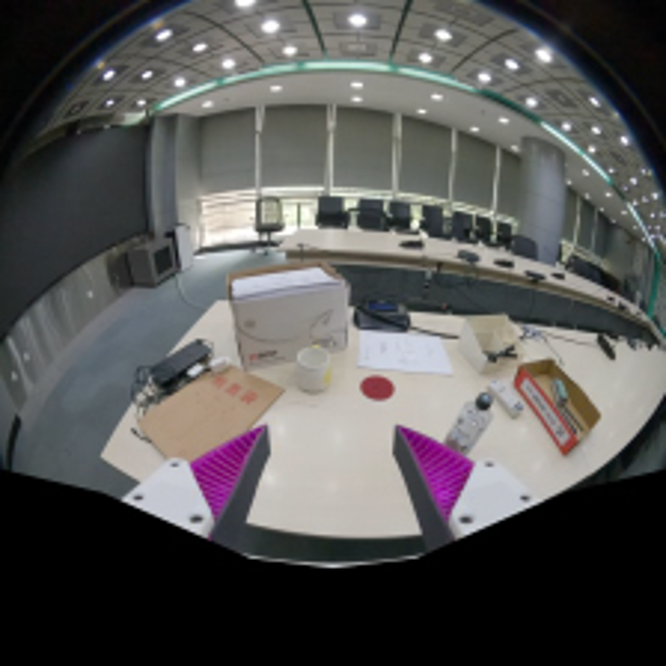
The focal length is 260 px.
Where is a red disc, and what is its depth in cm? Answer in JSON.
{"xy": [376, 382], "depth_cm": 69.2}
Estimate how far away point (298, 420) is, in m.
0.57
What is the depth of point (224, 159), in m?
3.97
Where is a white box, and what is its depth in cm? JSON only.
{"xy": [286, 310], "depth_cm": 64.8}
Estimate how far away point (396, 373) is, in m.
0.73
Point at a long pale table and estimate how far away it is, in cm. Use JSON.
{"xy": [328, 447], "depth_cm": 51.2}
